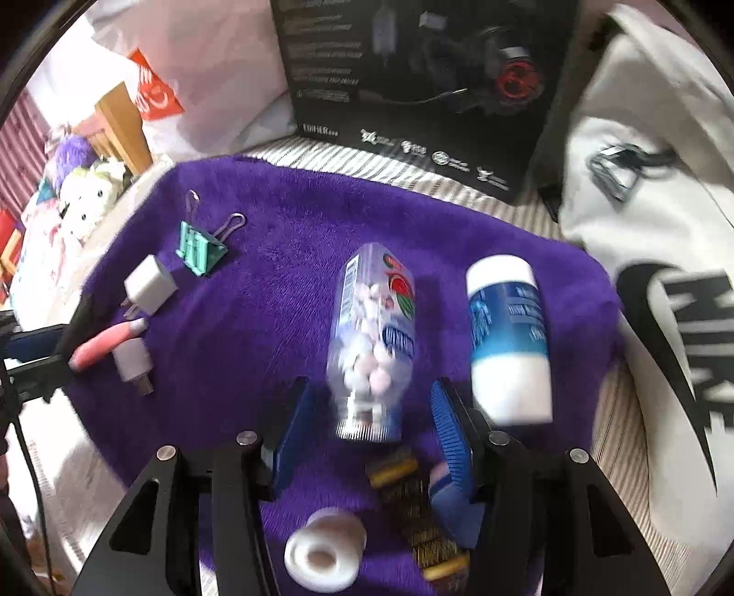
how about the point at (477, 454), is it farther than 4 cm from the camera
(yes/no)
yes
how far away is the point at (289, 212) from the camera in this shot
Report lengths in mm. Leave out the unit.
172
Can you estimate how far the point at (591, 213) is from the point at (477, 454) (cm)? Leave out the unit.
15.5
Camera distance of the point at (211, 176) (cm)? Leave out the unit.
17.3
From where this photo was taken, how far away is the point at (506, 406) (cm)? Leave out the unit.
9.1
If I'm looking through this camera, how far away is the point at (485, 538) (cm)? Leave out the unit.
4.3
